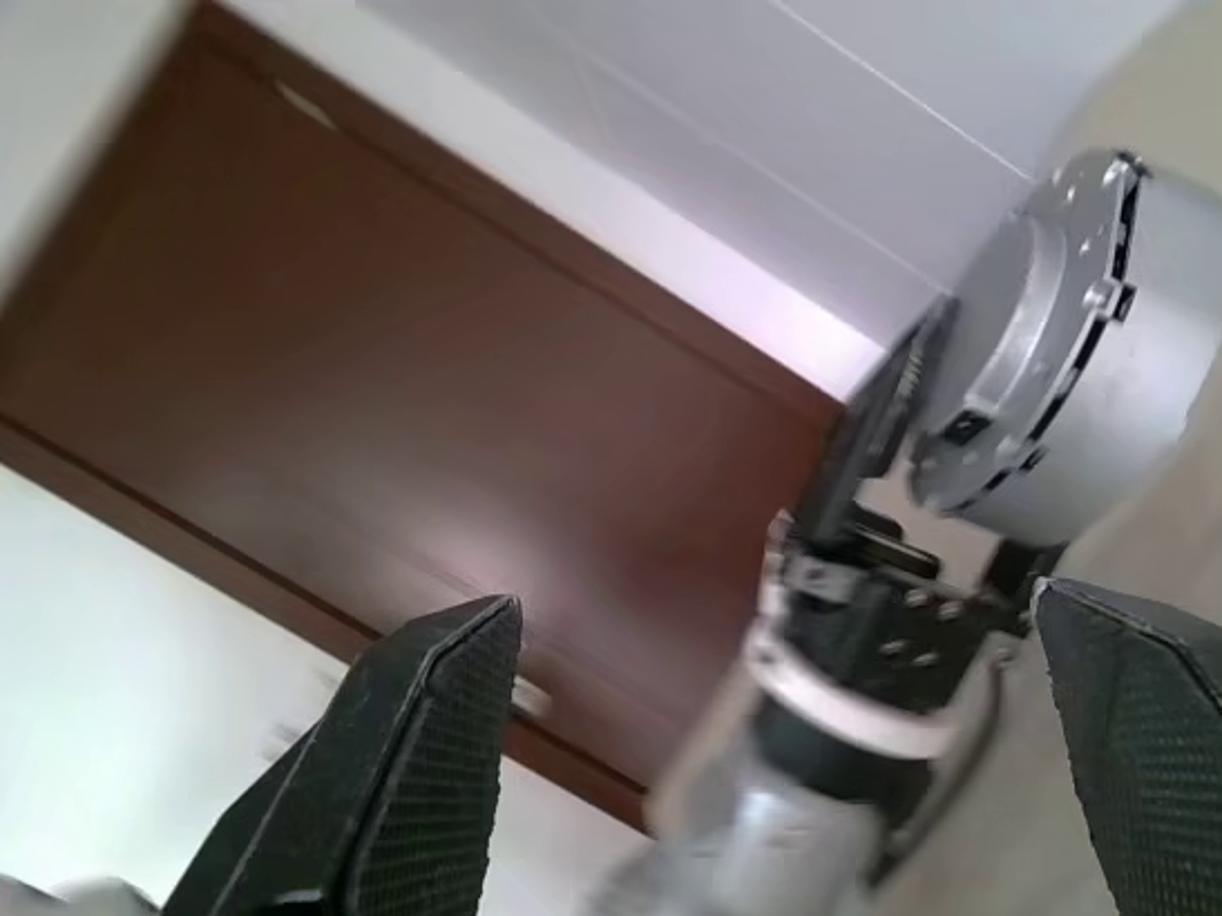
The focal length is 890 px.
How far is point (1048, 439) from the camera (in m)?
0.17
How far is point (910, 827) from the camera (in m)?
0.32
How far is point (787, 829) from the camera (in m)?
0.25
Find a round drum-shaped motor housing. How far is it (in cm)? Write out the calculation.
Location: (1098, 300)
Edge pixels: (995, 529), (1152, 171)
Span in the image = √((1152 − 995)² + (529 − 171)²) = 391 px
Actual span ≈ 8.0 cm
Distance = focal length × actual span / span in the image = 890 × 8.0 / 391 = 18.2 cm
